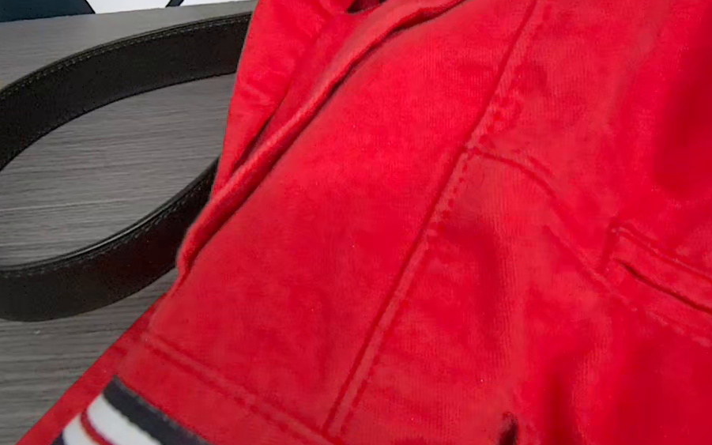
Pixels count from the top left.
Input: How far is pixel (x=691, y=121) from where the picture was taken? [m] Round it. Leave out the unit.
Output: 0.13
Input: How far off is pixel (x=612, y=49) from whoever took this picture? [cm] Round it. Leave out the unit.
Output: 13
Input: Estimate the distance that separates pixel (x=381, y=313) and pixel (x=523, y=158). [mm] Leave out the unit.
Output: 44
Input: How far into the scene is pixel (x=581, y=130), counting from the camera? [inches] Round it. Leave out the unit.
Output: 5
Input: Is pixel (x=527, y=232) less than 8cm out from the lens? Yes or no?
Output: no
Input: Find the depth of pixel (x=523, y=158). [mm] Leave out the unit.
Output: 117
